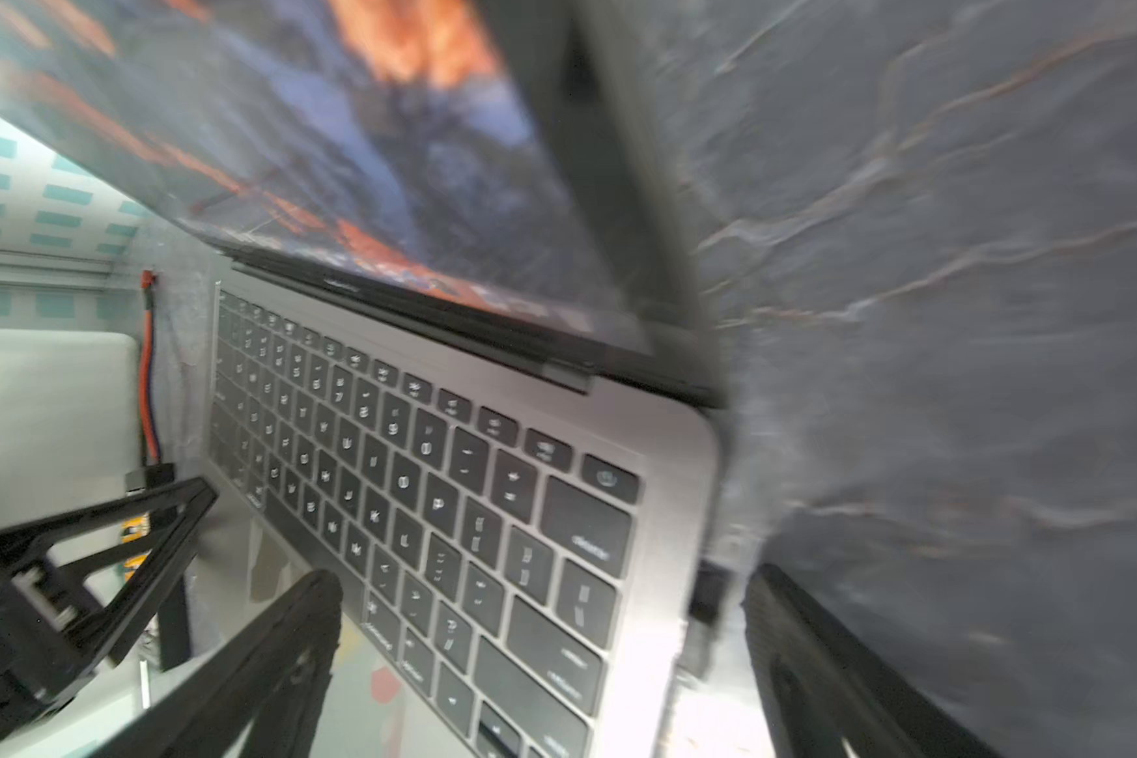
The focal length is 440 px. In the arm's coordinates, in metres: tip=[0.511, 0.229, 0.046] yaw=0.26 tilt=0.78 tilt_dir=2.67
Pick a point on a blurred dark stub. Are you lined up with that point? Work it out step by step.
Blurred dark stub: pixel (712, 591)
Spot straight below the gripper: (596, 567)
Gap right in the image: about 0.028 m
Gap up in the image: about 0.001 m
Image right, in the arm's axes = (cos(yaw), sin(yaw)) = (cos(0.26), sin(0.26)) = (0.966, 0.257)
Image up, in the arm's axes = (-sin(yaw), cos(yaw)) = (-0.257, 0.966)
Move = gap right * image right + gap up * image up = 0.028 * (0.966, 0.257) + 0.001 * (-0.257, 0.966) = (0.027, 0.008) m
New position = tip + move = (0.511, 0.229) + (0.027, 0.008) = (0.538, 0.237) m
Length of the move = sqrt(0.027^2 + 0.008^2) = 0.028 m
Lined up (within 0.02 m)? 0.028 >= 0.02, so no
